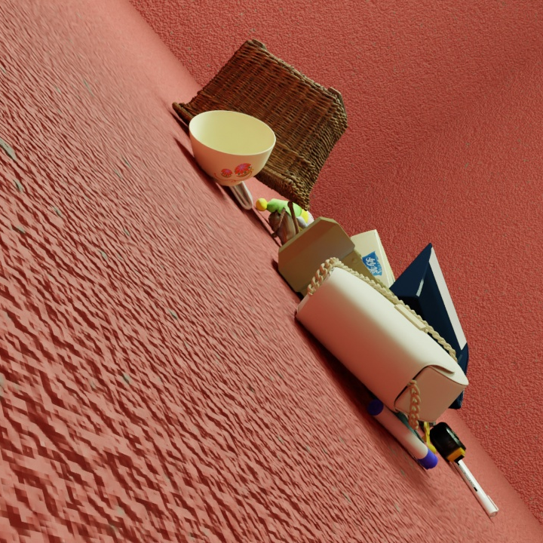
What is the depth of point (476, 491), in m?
1.179
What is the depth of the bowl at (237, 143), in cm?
96.8
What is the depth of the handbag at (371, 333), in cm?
82.1
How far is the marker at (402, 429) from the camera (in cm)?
80.8
